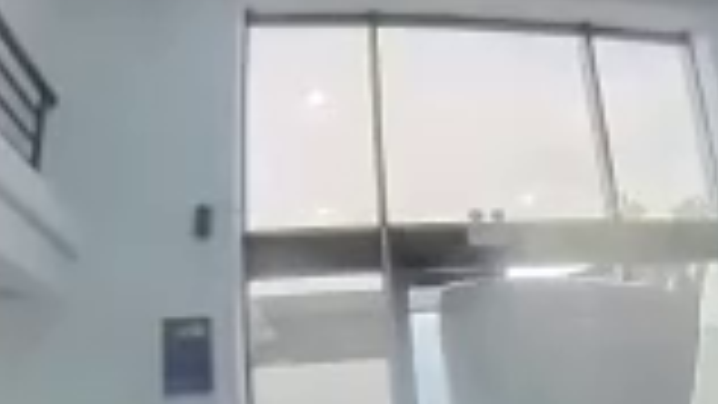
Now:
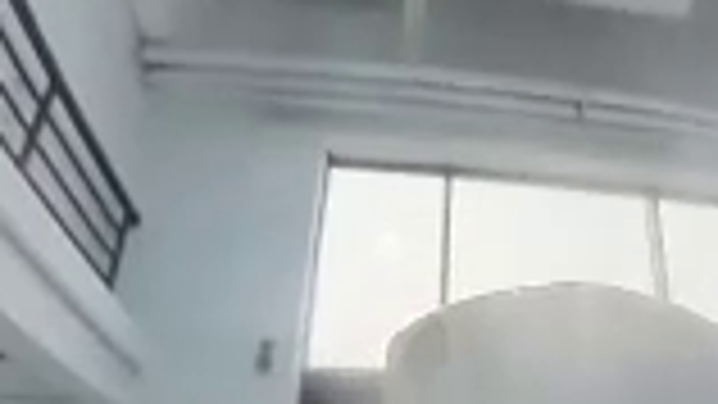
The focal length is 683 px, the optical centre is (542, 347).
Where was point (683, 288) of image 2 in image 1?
[621, 129]
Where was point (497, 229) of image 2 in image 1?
[428, 75]
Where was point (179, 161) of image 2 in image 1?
[91, 32]
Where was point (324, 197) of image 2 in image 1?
[247, 56]
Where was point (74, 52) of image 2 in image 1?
out of view
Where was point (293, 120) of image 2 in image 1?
out of view
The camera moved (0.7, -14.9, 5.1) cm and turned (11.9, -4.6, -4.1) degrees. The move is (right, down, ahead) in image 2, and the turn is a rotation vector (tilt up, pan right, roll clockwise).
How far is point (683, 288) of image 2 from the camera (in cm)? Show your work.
Same point in image 1: (621, 129)
Lens distortion: small
With the camera's turn undone = (621, 129) rotated by (-11.9, 4.6, 4.1) degrees = (683, 284)
Disparity in y = 284 - 288 = -4 px, too small to triangulate
Depth ≈ 708.4 cm
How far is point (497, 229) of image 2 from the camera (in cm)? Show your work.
Same point in image 1: (428, 75)
Lens distortion: too large to triangulate
Depth ≈ 679.8 cm
